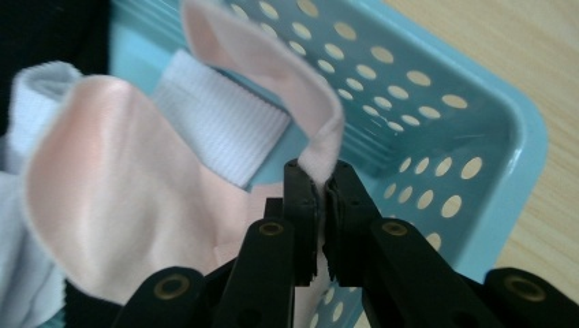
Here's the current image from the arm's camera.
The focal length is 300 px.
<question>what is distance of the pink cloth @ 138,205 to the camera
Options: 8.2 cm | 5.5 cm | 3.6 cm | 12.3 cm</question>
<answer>12.3 cm</answer>
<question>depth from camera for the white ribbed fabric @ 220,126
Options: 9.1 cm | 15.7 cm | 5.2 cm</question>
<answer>15.7 cm</answer>
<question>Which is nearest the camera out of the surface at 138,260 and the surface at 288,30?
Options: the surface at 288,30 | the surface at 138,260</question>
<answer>the surface at 288,30</answer>
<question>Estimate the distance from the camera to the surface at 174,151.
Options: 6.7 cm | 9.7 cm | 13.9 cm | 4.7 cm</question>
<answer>13.9 cm</answer>
